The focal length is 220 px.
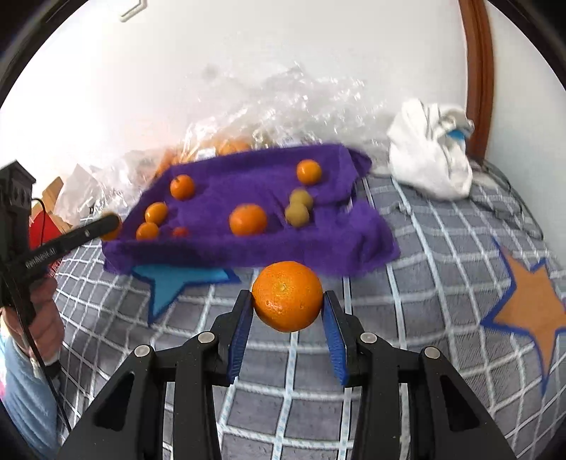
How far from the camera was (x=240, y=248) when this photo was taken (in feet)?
0.65

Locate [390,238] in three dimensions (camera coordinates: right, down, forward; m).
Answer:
(0.101, -0.003, 0.196)

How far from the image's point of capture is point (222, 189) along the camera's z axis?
329 millimetres

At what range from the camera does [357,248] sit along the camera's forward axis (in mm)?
177

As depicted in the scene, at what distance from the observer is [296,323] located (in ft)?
0.34

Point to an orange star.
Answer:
(530, 311)

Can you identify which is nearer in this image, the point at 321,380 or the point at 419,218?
the point at 321,380

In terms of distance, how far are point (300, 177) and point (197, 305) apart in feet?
0.68

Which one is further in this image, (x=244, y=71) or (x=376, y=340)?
(x=244, y=71)

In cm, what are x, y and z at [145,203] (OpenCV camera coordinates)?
(-23.6, -6.2, 30.5)

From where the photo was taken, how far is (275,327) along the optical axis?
10.8 centimetres

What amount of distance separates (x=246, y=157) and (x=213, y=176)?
2.66 inches

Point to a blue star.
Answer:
(173,283)

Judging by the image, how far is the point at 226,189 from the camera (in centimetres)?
32.5

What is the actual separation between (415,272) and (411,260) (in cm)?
1.5

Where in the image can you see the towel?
[247,248]

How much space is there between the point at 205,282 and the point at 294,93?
0.38 meters

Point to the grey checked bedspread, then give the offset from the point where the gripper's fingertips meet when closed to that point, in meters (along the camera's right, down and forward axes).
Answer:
[424,283], offset (0.121, 0.001, 0.034)

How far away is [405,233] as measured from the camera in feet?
0.68

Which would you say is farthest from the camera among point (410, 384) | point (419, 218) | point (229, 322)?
point (419, 218)

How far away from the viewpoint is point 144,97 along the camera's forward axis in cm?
38.3

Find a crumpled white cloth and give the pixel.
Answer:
(430, 155)
